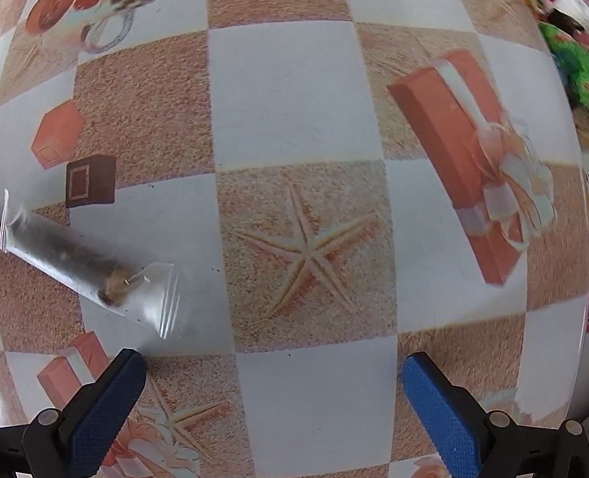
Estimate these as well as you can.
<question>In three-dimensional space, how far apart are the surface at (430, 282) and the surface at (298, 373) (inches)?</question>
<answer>Roughly 2.9 in</answer>
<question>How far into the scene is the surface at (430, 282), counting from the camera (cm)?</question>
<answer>Roughly 13.1 cm</answer>
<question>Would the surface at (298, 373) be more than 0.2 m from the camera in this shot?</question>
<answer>No</answer>
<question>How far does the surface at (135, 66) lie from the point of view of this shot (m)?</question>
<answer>Roughly 0.124 m</answer>
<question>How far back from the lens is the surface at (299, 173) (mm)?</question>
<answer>Roughly 128 mm</answer>
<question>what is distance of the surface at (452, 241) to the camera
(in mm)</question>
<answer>Roughly 131 mm</answer>
